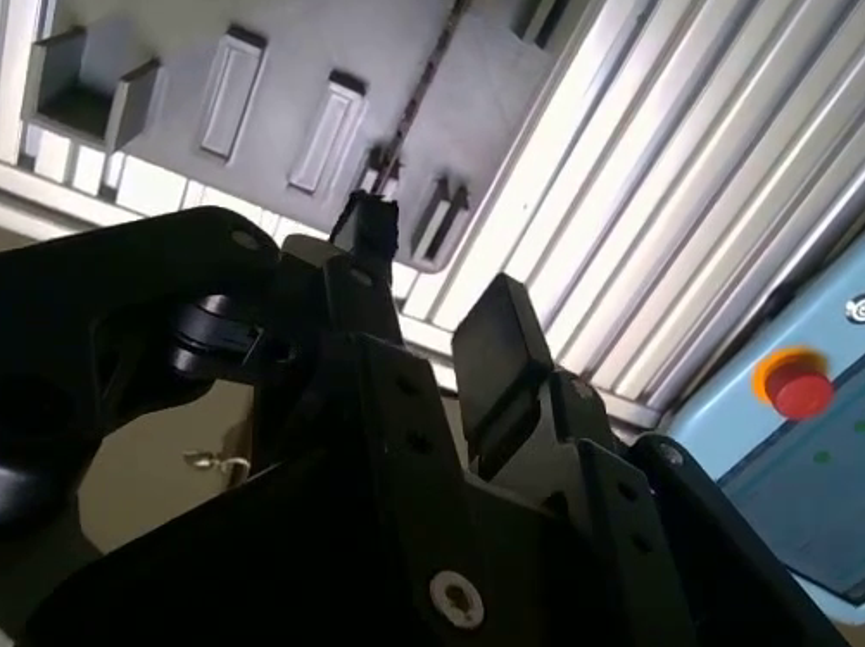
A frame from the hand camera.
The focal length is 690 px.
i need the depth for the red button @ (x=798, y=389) Roughly 33.8 centimeters.
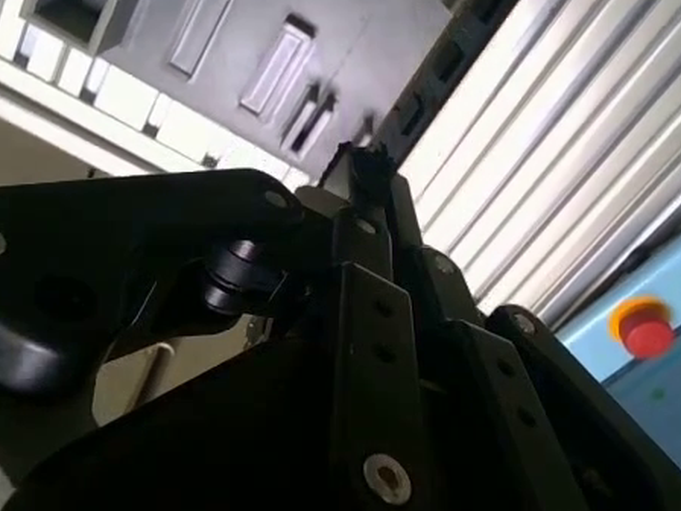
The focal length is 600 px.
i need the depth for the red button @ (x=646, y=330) Roughly 35.4 centimeters.
